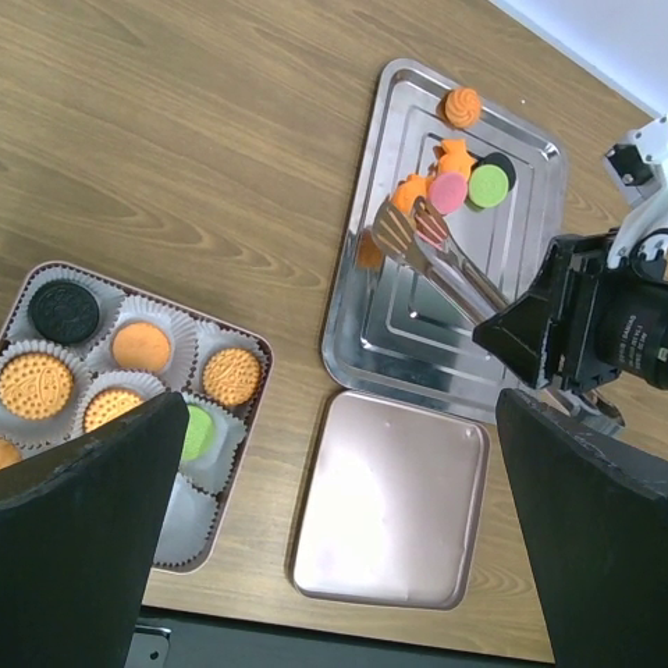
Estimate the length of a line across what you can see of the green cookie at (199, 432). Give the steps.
Physical size ≈ 4.0 cm
Opposite edges: (195, 458), (203, 409)
Size in pixels = √((203 - 195)² + (458 - 409)²) = 50 px
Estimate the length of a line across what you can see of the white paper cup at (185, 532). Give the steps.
Physical size ≈ 5.7 cm
Opposite edges: (176, 566), (197, 490)
Size in pixels = √((197 - 176)² + (566 - 490)²) = 79 px
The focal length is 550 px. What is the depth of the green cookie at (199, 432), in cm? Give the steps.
Distance = focal length · physical size / size in pixels = 550 · 4.0 / 50 = 44.0 cm
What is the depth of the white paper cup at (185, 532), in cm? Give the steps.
Distance = focal length · physical size / size in pixels = 550 · 5.7 / 79 = 39.7 cm
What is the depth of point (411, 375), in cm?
54.1
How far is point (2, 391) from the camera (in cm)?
38.2
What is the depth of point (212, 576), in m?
0.45
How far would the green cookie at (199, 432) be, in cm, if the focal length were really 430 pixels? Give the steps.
Distance = focal length · physical size / size in pixels = 430 · 4.0 / 50 = 34.4 cm
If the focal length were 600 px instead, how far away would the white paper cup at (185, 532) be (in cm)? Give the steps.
Distance = focal length · physical size / size in pixels = 600 · 5.7 / 79 = 43.3 cm
